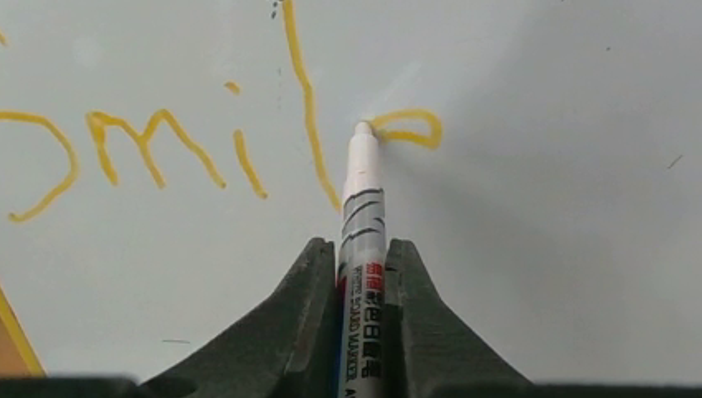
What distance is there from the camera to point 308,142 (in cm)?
20.0

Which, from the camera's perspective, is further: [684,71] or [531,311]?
[531,311]

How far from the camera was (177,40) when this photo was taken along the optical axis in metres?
0.19

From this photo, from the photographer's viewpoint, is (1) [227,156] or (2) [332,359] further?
(1) [227,156]

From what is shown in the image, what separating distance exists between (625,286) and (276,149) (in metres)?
0.11

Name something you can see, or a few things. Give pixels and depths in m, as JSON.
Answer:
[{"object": "white marker", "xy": [362, 251], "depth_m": 0.134}]

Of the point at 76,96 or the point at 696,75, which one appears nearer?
the point at 696,75

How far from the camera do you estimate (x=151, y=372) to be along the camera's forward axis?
0.894 ft

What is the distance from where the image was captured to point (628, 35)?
16.2cm

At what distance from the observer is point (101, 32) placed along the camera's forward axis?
0.20m

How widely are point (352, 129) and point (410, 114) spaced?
0.056 feet

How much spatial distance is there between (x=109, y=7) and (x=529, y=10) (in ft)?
0.36

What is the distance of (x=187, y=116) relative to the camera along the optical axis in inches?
8.09

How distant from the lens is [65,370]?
28.4 cm

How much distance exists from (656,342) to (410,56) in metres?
0.11

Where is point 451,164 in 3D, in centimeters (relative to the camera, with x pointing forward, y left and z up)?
(19.3, -2.8, 1.0)

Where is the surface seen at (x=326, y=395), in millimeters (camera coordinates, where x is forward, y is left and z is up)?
(107, 3, -29)

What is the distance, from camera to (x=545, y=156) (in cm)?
18.4
